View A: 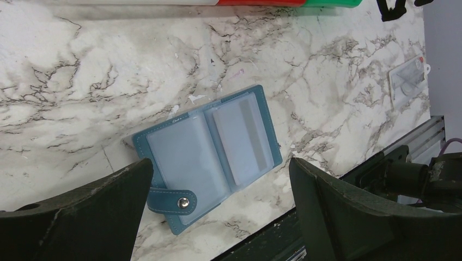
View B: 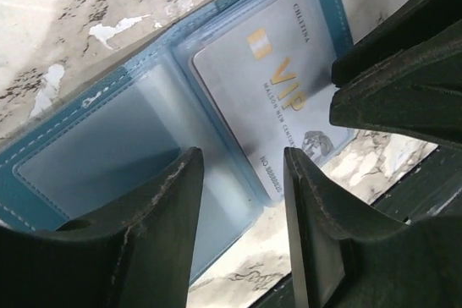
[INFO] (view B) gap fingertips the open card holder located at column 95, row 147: 6 cm.
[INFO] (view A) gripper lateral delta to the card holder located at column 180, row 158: Left: 4 cm.
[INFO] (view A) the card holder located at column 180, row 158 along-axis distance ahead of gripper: 4 cm.
